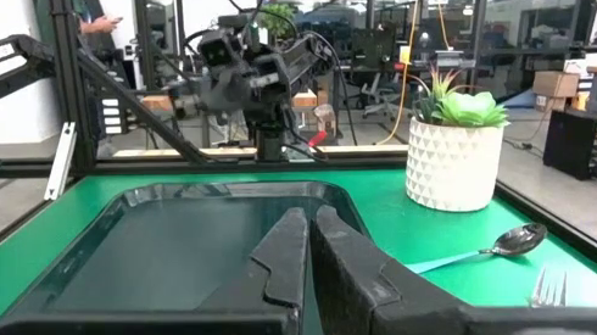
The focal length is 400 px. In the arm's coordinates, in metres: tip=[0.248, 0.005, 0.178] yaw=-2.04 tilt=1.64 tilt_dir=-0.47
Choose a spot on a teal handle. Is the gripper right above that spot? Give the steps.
Teal handle: pixel (433, 266)
Going straight down, the gripper lands: below the image
Gap right in the image ≈ 0.170 m
Gap up in the image ≈ 0.314 m
Image right, in the arm's axes = (cos(yaw), sin(yaw)) = (cos(-2.04), sin(-2.04)) = (-0.452, -0.892)
Image up, in the arm's axes = (-sin(yaw), cos(yaw)) = (0.892, -0.452)
Move = gap right · image right + gap up · image up = 0.170 · (-0.452, -0.892) + 0.314 · (0.892, -0.452) = (0.203, -0.294) m
Target = tip + move = (0.248, 0.005) + (0.203, -0.294) = (0.451, -0.289) m
Length of the move = √(0.203² + (-0.294)²) = 0.357 m
Lined up (within 0.02 m)? 0.357 ≥ 0.02, so no
